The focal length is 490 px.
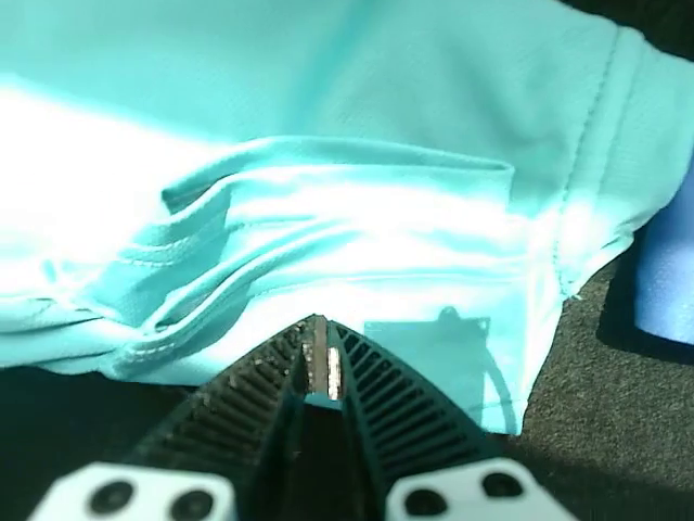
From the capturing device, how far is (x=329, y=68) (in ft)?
0.487

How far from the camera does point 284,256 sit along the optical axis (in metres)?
0.156

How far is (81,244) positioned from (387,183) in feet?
0.319

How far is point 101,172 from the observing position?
155 millimetres

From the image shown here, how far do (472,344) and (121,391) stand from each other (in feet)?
0.435

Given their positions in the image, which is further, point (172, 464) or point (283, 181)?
point (283, 181)

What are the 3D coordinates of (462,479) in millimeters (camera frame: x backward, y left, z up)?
(-77, -19, -35)

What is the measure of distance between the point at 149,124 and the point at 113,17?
33mm

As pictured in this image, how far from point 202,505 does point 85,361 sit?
0.113 m

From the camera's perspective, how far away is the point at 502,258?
156 millimetres

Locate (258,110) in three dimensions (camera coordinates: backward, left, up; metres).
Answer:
(-0.153, 0.026, 0.045)

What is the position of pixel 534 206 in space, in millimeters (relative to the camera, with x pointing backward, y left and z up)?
(-155, -60, 15)

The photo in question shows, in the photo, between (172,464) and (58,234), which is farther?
(58,234)

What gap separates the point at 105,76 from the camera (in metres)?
0.156

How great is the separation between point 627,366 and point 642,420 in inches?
0.98

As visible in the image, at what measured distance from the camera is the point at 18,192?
0.157m

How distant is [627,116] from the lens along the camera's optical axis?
5.68 inches

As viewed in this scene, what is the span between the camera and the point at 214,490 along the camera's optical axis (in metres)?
0.074

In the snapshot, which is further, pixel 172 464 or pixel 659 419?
pixel 659 419

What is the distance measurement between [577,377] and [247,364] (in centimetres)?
13.4

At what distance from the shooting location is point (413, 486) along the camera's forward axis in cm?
7.5
